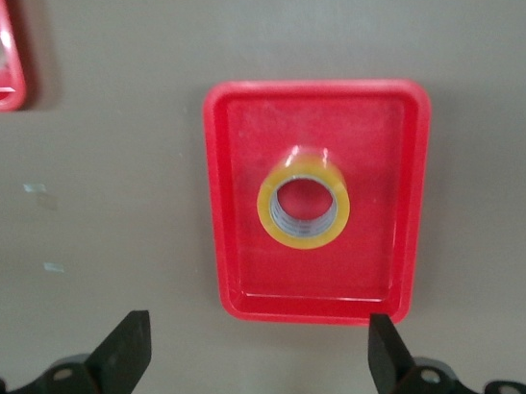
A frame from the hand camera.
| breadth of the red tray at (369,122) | 26 cm |
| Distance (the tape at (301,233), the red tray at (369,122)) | 16 cm |
